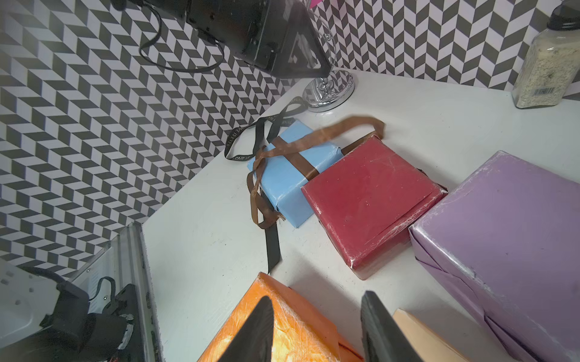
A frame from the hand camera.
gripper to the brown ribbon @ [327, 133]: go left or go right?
Pretty sure it's right.
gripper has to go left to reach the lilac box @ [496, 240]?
No
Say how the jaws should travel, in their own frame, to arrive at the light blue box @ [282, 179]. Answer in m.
You'd move 0.036 m to the left, 0.047 m down and 0.237 m forward.
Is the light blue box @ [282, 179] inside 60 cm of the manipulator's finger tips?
Yes
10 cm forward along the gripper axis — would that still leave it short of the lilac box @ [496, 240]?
No
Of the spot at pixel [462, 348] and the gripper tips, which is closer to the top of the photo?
The gripper tips are closer to the top edge than the spot at pixel [462, 348].
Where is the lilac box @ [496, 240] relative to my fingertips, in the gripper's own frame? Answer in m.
The hand-frame displacement from the fingertips to the lilac box @ [496, 240] is 0.169 m to the right, 0.033 m down and 0.082 m forward.
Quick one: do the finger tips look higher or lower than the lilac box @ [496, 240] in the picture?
In the picture, the finger tips appear lower than the lilac box @ [496, 240].
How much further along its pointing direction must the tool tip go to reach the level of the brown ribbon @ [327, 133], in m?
Still 0.292 m.
